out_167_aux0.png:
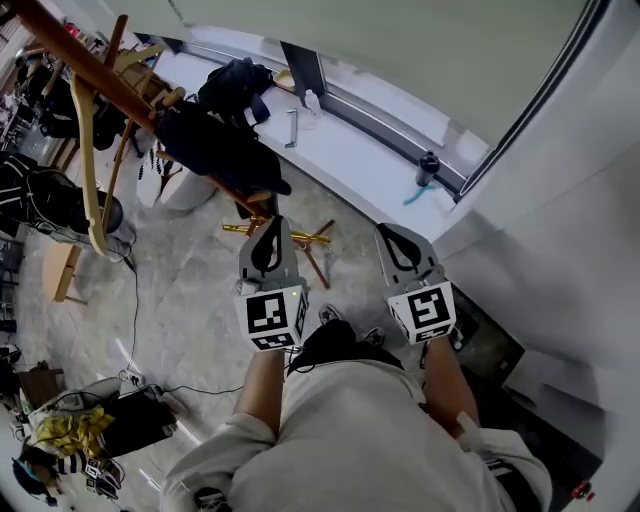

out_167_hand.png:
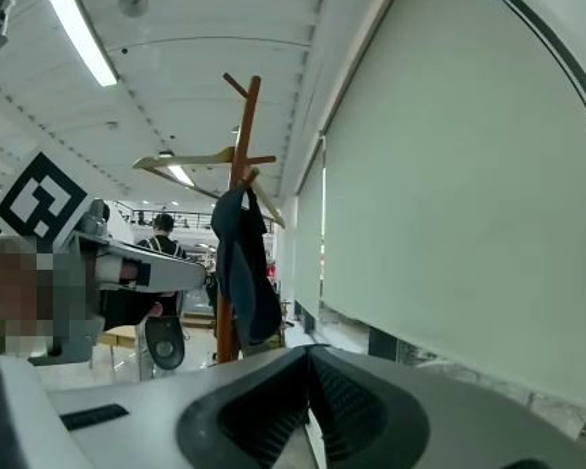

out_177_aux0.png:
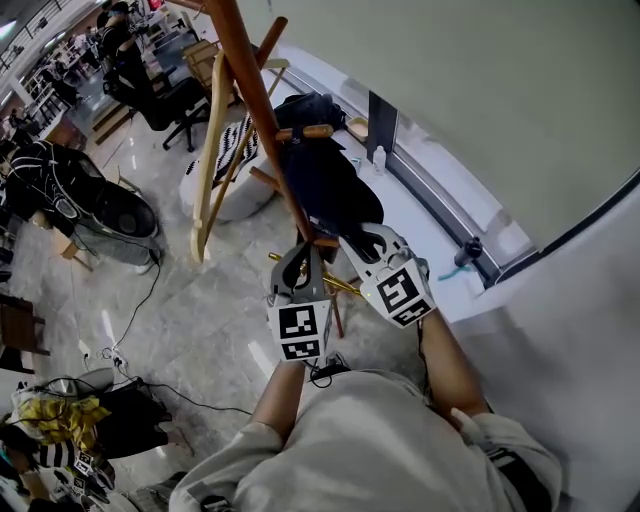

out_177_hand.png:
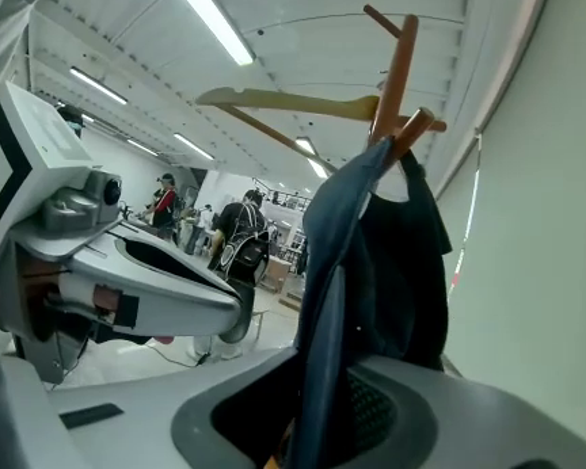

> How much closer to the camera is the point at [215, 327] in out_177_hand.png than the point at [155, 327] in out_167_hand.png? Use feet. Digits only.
4.3
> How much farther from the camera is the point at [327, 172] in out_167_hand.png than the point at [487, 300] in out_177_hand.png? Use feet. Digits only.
3.8
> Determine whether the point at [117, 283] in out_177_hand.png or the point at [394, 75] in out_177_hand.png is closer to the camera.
point at [117, 283] in out_177_hand.png
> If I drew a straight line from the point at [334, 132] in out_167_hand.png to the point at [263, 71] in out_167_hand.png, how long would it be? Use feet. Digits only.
3.1
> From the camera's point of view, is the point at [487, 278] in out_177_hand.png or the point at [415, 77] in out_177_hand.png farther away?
point at [415, 77] in out_177_hand.png
